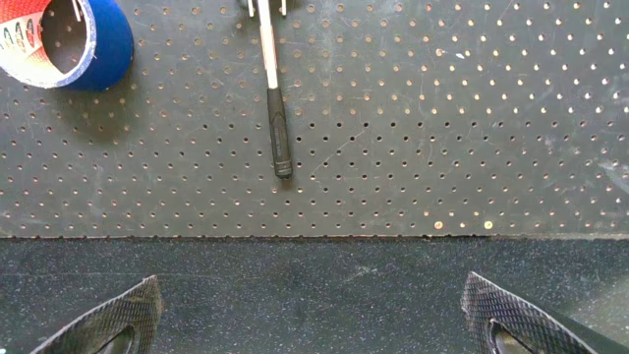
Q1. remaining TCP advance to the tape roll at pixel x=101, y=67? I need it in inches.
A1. About 8 inches, forward only.

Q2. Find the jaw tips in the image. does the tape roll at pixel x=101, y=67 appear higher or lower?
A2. The tape roll at pixel x=101, y=67 is higher in the image.

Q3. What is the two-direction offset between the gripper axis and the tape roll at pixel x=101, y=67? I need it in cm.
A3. Move the gripper 18 centimetres left and 3 centimetres up.

